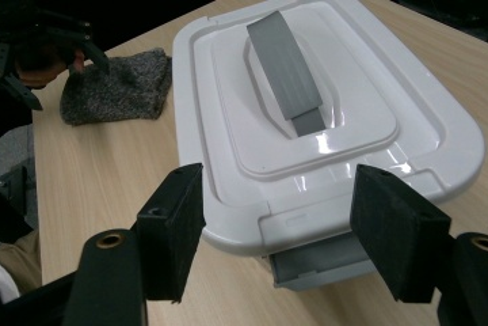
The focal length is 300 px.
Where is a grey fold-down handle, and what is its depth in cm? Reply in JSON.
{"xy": [286, 64], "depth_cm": 18.1}
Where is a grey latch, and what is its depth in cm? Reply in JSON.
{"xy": [313, 264], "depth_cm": 15.8}
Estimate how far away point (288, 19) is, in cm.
26.2
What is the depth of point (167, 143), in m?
0.387
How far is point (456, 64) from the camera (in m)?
0.372
